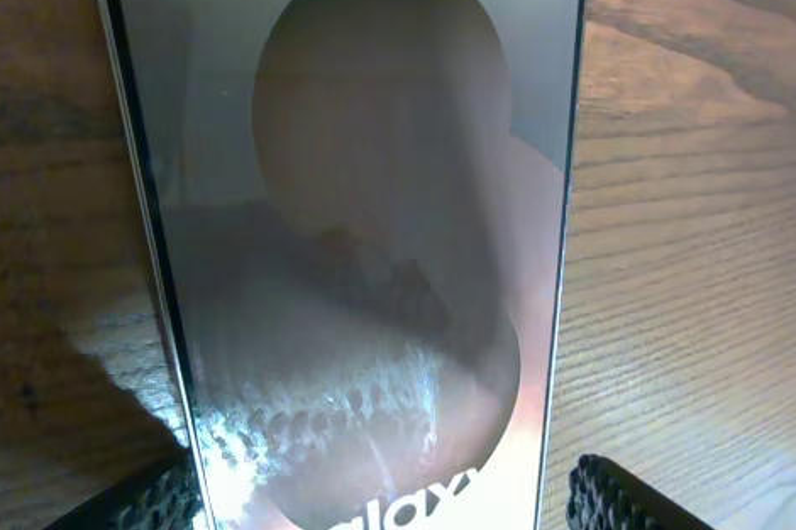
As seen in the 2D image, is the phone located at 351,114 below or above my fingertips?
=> The phone located at 351,114 appears above the fingertips in the 2D image.
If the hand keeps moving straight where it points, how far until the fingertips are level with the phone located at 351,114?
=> Something like 19 mm.
